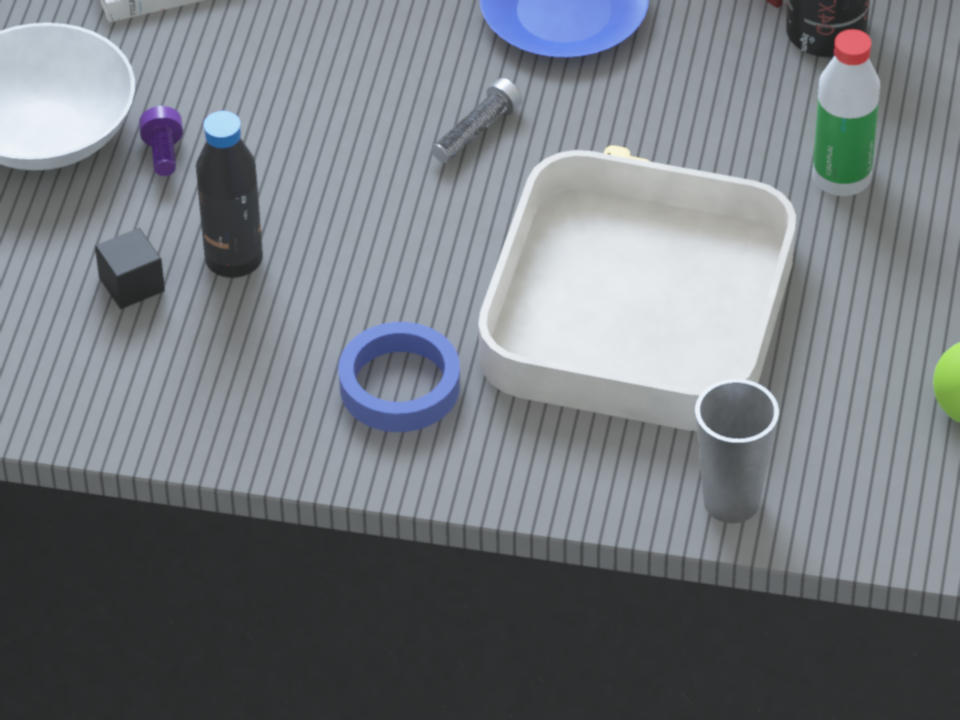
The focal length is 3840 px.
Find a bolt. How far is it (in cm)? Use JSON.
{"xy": [479, 119], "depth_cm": 337.1}
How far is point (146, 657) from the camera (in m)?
4.043
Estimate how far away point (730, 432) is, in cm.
308.7
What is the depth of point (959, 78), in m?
3.430
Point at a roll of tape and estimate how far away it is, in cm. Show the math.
Pixel: (406, 410)
Edges: (339, 377), (459, 377)
Size in pixels = 459 - 339 = 120 px
Real size: about 9.9 cm
Distance from the camera = focal length * real size / size in pixels = 3840 * 9.9 / 120 = 316.8 cm
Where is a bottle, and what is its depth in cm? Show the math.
Pixel: (846, 118)
Edges: (817, 110), (876, 115)
Size in pixels = sqrt((876 - 817)^2 + (115 - 110)^2) = 59 px
Real size: about 5.1 cm
Distance from the camera = focal length * real size / size in pixels = 3840 * 5.1 / 59 = 331.9 cm
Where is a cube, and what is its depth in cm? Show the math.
Pixel: (130, 268)
Edges: (117, 236), (143, 299)
Size in pixels = sqrt((143 - 117)^2 + (299 - 236)^2) = 68 px
Real size: about 5.8 cm
Distance from the camera = focal length * real size / size in pixels = 3840 * 5.8 / 68 = 327.5 cm
